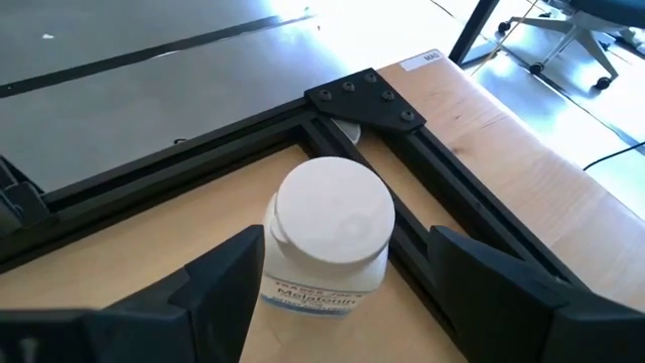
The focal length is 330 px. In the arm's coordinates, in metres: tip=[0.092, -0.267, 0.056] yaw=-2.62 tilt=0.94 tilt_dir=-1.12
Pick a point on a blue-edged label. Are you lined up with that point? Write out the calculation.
Blue-edged label: at (309, 300)
Spot straight below the gripper: (355, 237)
Offset right in the image ~ -0.012 m
Offset up in the image ~ -0.011 m
Image right, in the arm's axes = (cos(yaw), sin(yaw)) = (cos(-2.62), sin(-2.62)) = (-0.867, -0.498)
Image up, in the arm's axes = (-sin(yaw), cos(yaw)) = (0.498, -0.867)
Move = offset right * image right + offset up * image up = -0.012 * (-0.867, -0.498) + (-0.011) * (0.498, -0.867) = (0.005, 0.016) m
Goal = tip + move = (0.092, -0.267) + (0.005, 0.016) = (0.097, -0.251) m
Length of the move = sqrt(0.005**2 + 0.016**2) = 0.017 m
Lined up (within 0.02 m)? 0.017 < 0.02, so yes
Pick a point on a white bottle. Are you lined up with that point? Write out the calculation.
White bottle: at (330, 210)
Spot straight below the gripper: (355, 237)
Offset right in the image ~ -0.009 m
Offset up in the image ~ 0.006 m
Image right, in the arm's axes = (cos(yaw), sin(yaw)) = (cos(-2.62), sin(-2.62)) = (-0.867, -0.498)
Image up, in the arm's axes = (-sin(yaw), cos(yaw)) = (0.498, -0.867)
Move = offset right * image right + offset up * image up = -0.009 * (-0.867, -0.498) + 0.006 * (0.498, -0.867) = (0.011, -0.001) m
Goal = tip + move = (0.092, -0.267) + (0.011, -0.001) = (0.103, -0.268) m
Length of the move = sqrt(0.011**2 + (-0.001)**2) = 0.011 m
Lined up (within 0.02 m)? 0.011 < 0.02, so yes
